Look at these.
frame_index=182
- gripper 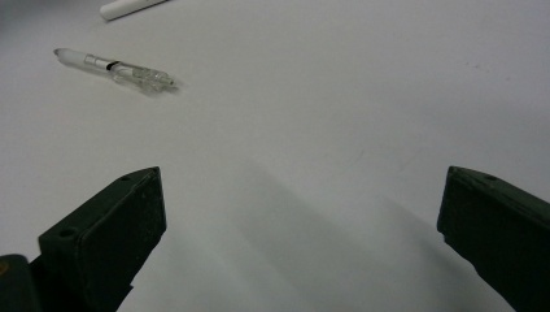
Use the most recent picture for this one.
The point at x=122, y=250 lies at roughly 68mm from the camera.
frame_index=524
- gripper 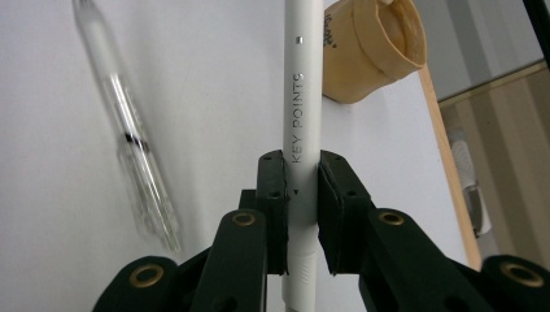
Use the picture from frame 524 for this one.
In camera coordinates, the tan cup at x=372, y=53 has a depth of 197mm.
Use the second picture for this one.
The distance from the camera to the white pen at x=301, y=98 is 89mm.
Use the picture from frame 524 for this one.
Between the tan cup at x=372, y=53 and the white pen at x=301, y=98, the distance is 135mm.
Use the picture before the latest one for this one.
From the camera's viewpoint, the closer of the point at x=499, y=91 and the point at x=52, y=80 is the point at x=499, y=91.
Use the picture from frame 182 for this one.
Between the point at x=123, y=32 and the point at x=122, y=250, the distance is 249mm.
